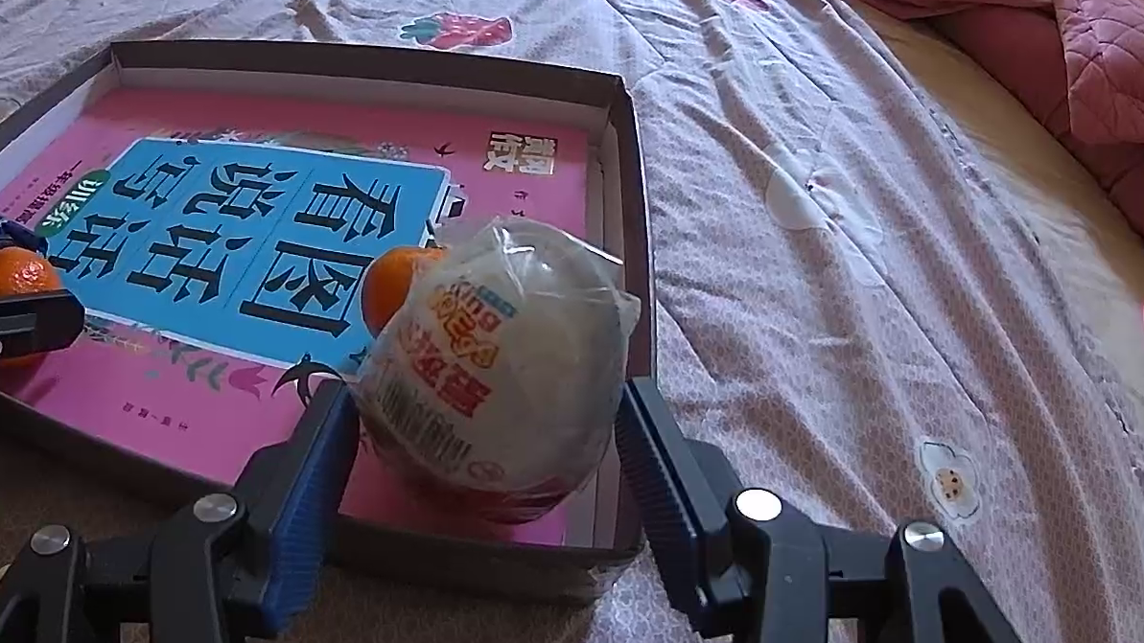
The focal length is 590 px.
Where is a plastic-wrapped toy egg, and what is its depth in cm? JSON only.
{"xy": [497, 355], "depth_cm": 10.0}
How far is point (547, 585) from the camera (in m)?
0.11
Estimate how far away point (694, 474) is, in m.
0.08
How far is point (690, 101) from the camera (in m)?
0.32
